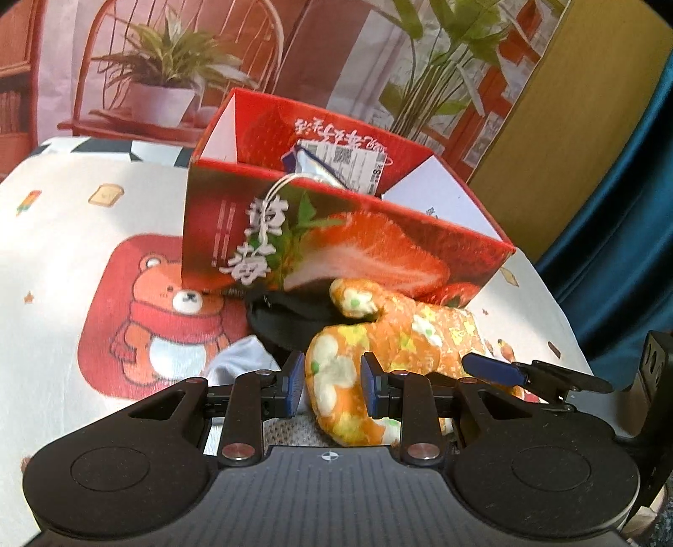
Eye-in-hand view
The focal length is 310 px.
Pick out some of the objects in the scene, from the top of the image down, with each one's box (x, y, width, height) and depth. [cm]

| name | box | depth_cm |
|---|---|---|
| red strawberry cardboard box | [182, 89, 333, 217] | 22.4 |
| orange floral cloth | [305, 279, 180, 167] | 23.2 |

